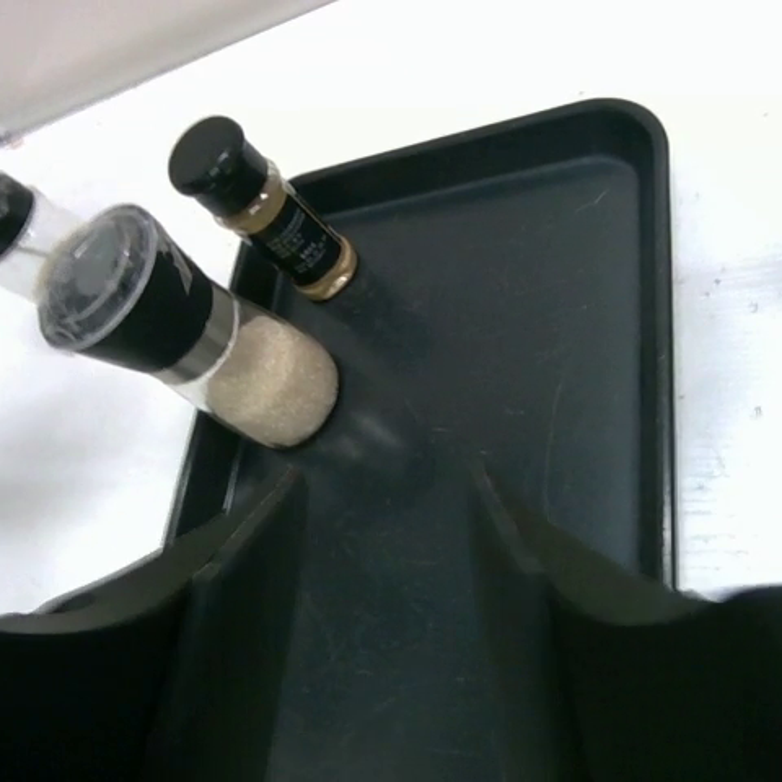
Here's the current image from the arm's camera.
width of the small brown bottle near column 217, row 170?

My estimate is 4 centimetres.

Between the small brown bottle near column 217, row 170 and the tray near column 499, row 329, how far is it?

My estimate is 15 centimetres.

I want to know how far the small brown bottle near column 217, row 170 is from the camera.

Depth: 28 centimetres.

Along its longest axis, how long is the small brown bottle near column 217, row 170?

It comes to about 11 centimetres.

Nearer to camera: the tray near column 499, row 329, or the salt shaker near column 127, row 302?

Looks like the salt shaker.

